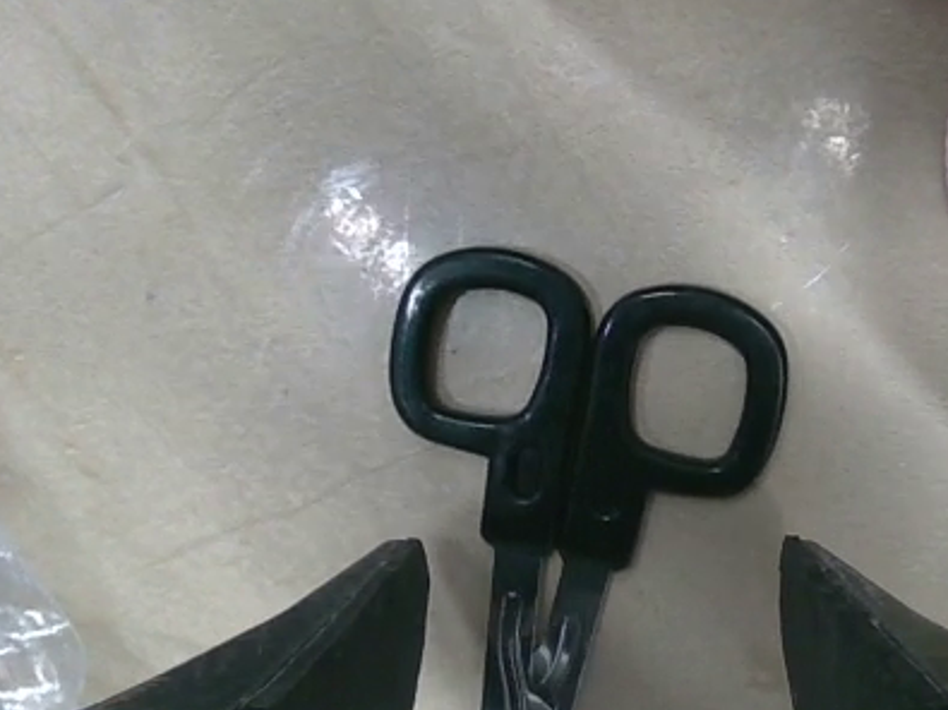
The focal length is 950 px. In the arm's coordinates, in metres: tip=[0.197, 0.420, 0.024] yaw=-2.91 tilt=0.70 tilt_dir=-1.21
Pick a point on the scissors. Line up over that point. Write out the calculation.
Scissors: at (572, 480)
Where the gripper would land: (606, 548)
Offset right in the picture: about -0.005 m
Offset up in the picture: about 0.012 m
Picture right, in the arm's axes = (cos(yaw), sin(yaw)) = (cos(-2.91), sin(-2.91)) = (-0.973, -0.230)
Picture up, in the arm's axes = (-sin(yaw), cos(yaw)) = (0.230, -0.973)
Move = offset right * picture right + offset up * picture up = -0.005 * (-0.973, -0.230) + 0.012 * (0.230, -0.973) = (0.008, -0.011) m
Target = tip + move = (0.197, 0.420) + (0.008, -0.011) = (0.205, 0.409) m
Distance to move = sqrt(0.008^2 + (-0.011)^2) = 0.014 m
Lined up to begin with (within 0.02 m)? 0.014 < 0.02, so yes
